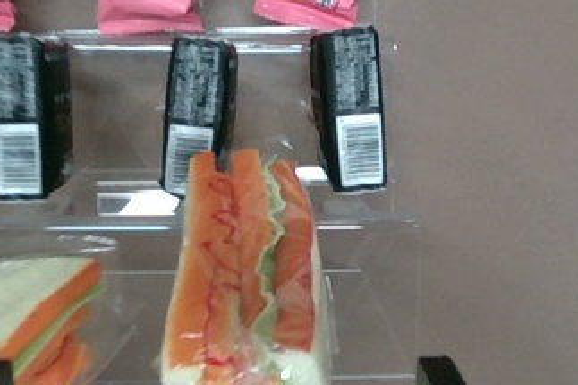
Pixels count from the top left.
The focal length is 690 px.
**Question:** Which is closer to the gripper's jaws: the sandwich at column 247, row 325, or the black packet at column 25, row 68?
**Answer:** The sandwich

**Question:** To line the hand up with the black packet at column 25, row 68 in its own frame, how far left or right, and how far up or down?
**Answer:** Left by 9.6 cm, then up by 6.0 cm

